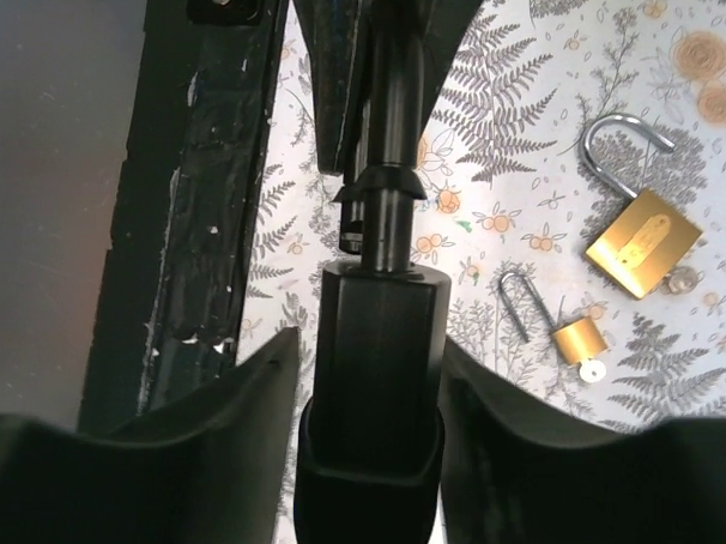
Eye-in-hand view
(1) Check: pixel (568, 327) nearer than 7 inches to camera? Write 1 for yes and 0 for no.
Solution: 0
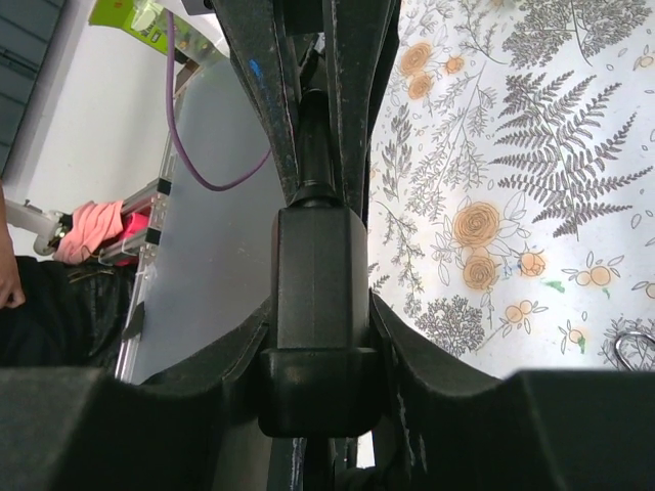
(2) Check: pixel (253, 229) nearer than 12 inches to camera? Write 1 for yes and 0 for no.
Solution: 0
